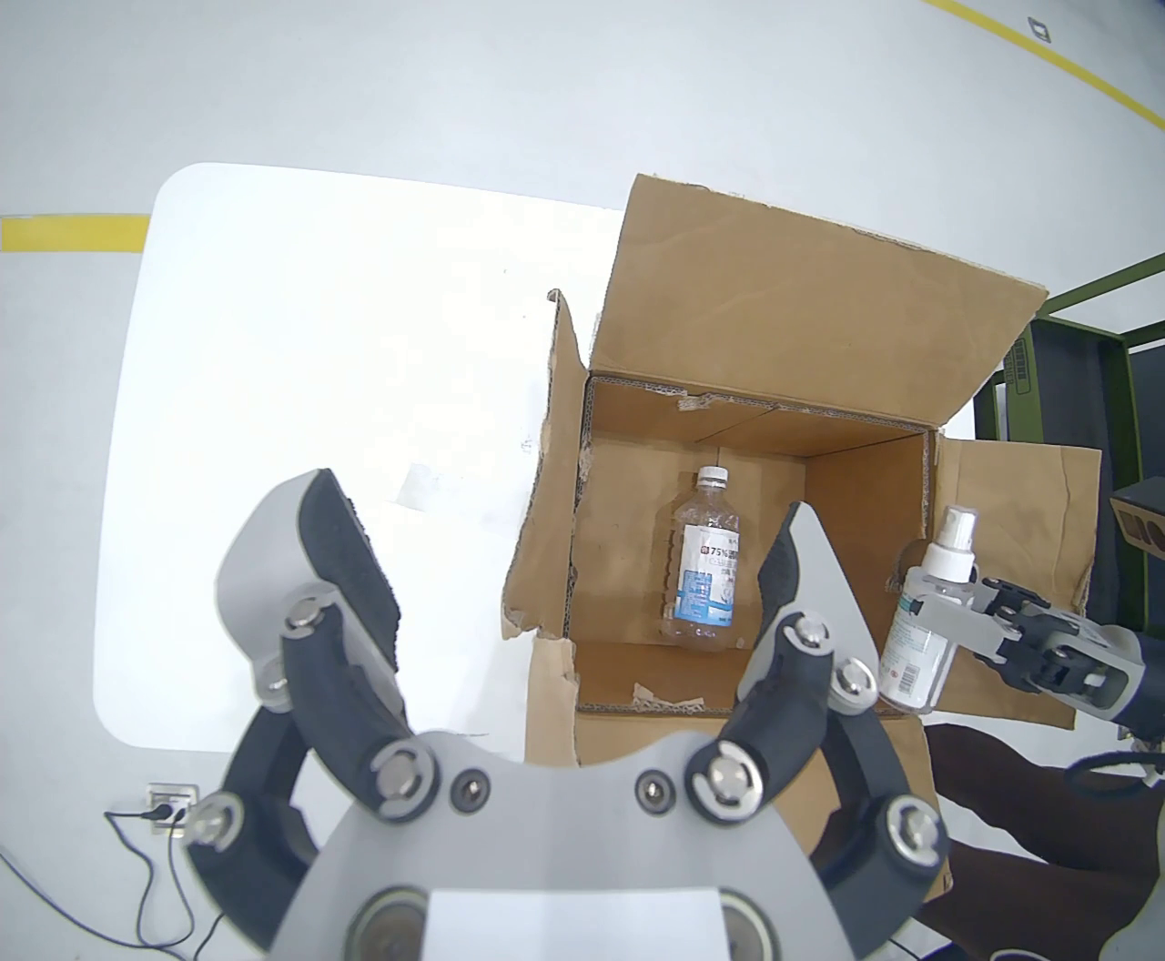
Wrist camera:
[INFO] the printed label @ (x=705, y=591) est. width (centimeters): 5
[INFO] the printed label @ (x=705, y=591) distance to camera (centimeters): 41
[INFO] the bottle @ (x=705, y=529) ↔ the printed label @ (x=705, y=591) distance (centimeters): 6
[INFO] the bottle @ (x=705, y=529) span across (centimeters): 6
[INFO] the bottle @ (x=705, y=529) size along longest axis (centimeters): 18
